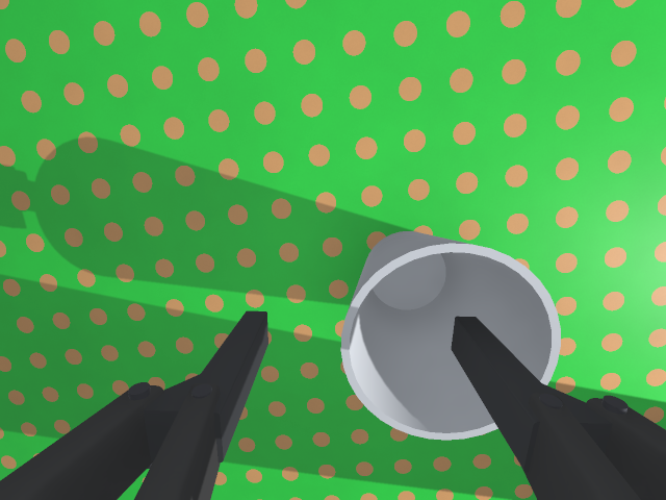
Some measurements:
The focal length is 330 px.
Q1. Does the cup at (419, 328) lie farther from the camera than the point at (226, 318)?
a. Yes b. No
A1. b

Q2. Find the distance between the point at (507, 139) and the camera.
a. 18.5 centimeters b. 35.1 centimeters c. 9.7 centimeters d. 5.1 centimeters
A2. a

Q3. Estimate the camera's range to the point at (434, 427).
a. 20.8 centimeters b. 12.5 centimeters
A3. b

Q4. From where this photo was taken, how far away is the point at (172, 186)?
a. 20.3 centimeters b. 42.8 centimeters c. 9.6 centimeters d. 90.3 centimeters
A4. a

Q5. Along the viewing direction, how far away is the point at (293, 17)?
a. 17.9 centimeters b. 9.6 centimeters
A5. a

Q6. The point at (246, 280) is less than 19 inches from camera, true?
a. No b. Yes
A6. b

